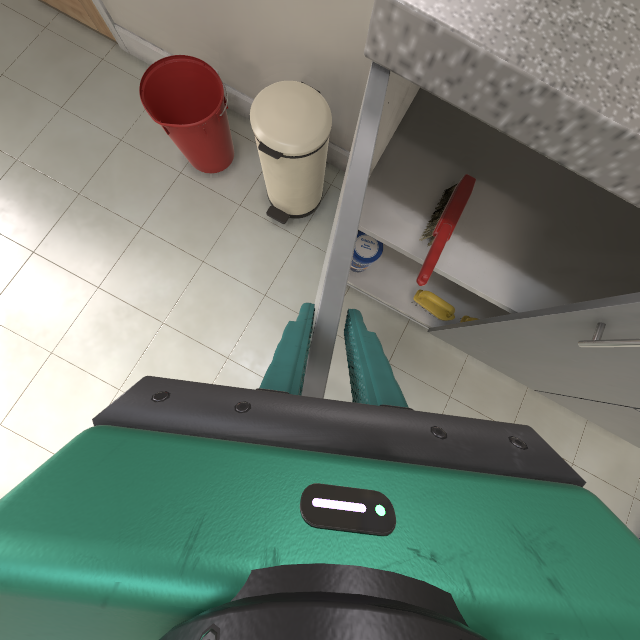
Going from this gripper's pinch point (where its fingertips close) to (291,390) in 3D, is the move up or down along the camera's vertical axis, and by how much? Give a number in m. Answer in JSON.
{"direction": "down", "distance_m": 0.030}

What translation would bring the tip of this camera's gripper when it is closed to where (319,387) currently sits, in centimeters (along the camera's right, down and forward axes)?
(-0.9, 5.0, -3.5)

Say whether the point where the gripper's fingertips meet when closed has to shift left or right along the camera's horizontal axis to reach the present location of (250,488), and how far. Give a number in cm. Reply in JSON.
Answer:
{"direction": "left", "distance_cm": 2.3}

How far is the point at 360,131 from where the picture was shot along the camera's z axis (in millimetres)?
201

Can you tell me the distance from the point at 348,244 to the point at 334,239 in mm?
12

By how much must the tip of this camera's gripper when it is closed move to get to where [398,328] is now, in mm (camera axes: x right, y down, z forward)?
(334, 38, 826)

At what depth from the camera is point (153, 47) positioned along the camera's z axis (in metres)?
1.01

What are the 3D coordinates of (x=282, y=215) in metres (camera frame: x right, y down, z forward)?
(-0.160, -0.447, 1.014)

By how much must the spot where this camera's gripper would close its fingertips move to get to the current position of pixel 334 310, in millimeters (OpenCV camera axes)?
(3, -6, -27)

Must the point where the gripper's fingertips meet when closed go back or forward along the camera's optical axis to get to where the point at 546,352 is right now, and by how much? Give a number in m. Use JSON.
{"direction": "forward", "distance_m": 0.370}

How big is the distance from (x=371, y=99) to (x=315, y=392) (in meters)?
0.25

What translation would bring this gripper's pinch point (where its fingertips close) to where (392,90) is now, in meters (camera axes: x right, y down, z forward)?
(0.086, -0.297, 0.100)

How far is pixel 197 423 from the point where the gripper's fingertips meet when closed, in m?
0.15

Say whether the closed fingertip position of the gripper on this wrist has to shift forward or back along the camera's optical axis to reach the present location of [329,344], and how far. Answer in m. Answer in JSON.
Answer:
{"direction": "back", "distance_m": 0.031}

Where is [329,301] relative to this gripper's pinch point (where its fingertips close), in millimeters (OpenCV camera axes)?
(-1, -13, -27)

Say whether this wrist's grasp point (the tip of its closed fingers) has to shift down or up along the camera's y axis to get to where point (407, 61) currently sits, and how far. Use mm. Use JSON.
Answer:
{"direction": "up", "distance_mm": 211}

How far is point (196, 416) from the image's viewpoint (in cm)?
6.4

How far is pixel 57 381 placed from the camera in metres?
0.91

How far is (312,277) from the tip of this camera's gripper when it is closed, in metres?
0.85
